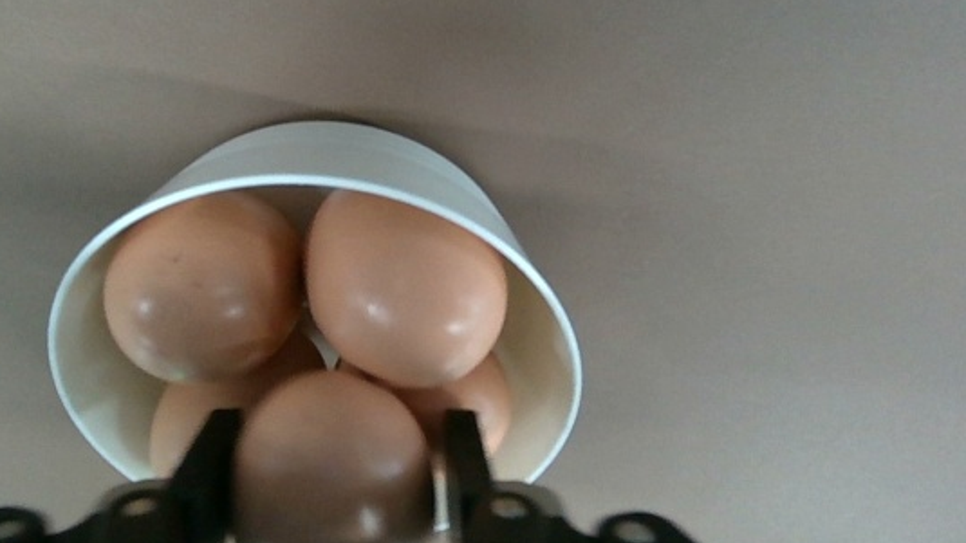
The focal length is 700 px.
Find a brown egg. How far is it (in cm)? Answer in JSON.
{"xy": [407, 289], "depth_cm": 13.3}
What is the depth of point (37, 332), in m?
0.21
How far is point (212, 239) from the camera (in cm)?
14.3
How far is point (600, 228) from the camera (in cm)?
18.4
